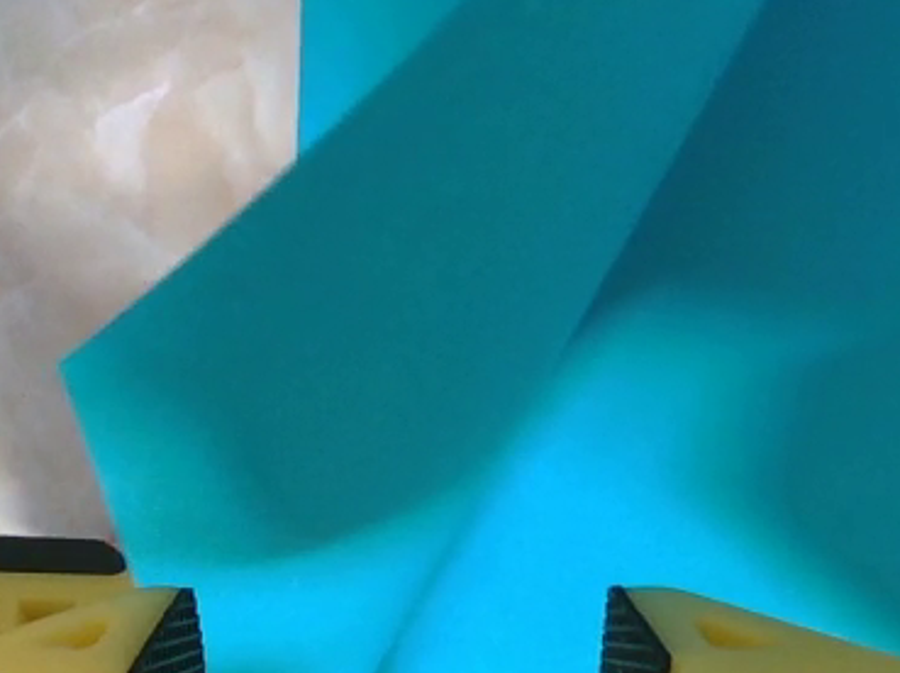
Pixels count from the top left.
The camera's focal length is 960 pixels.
To be aimed dead at the paper at pixel <715, 284>, I should move in my camera view up.
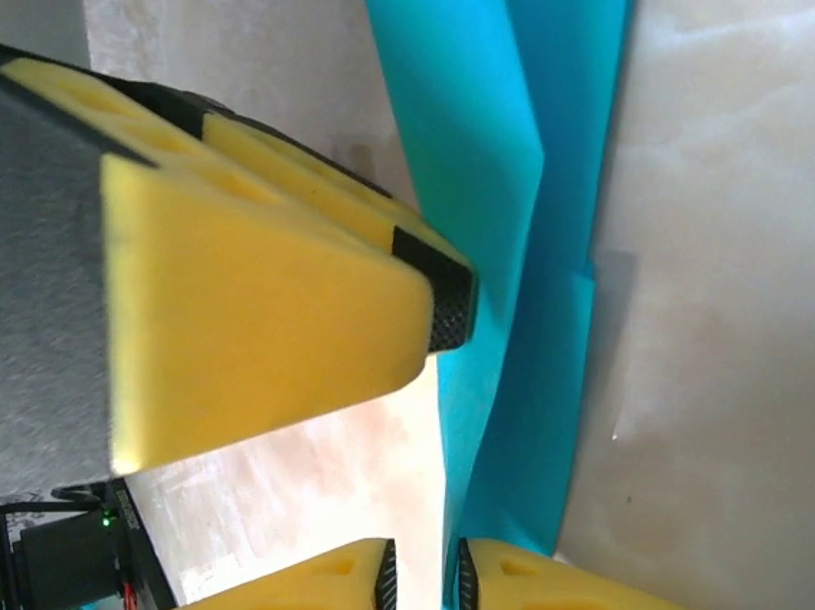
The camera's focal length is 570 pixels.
To be aimed dead at the paper at pixel <527, 216>, I should move in my camera view up.
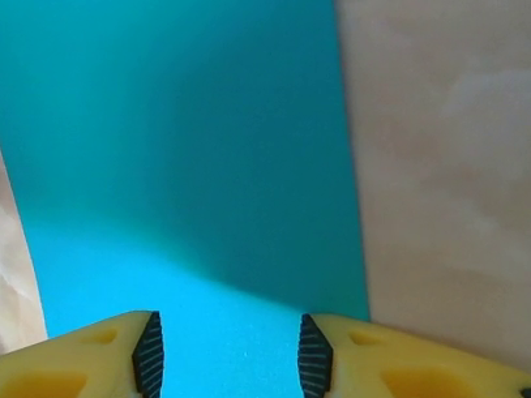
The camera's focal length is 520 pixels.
To be aimed dead at the paper at pixel <167, 85>, I should move in my camera view up.
